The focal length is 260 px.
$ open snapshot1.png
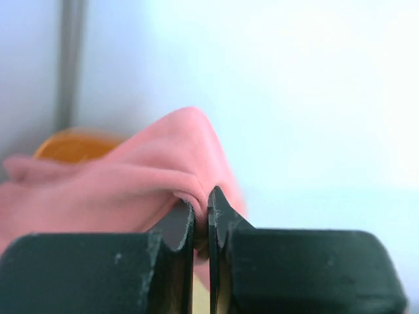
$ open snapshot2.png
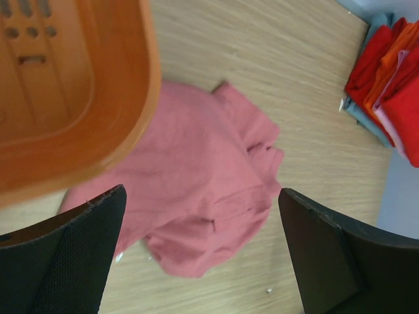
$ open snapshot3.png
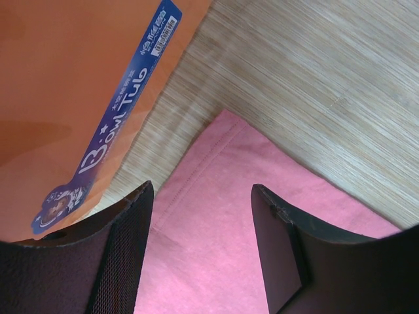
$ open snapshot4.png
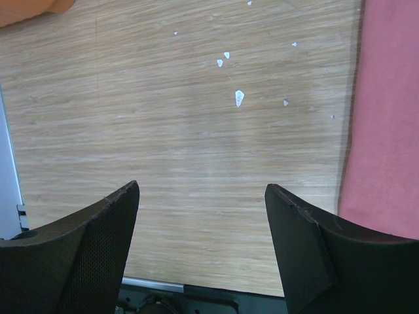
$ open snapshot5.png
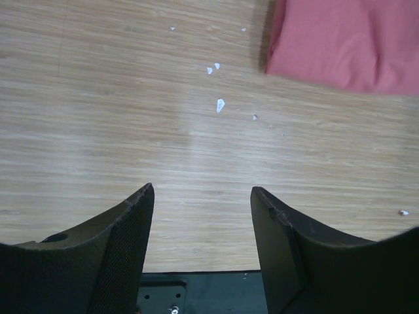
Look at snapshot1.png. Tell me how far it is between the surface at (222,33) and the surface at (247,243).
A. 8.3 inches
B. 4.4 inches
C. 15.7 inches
C

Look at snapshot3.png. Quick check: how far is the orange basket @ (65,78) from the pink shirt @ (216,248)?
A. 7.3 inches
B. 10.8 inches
A

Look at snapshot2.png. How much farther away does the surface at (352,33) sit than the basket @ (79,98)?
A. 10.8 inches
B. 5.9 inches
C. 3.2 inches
A

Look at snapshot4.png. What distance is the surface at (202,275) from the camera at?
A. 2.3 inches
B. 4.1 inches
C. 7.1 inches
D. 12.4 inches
D

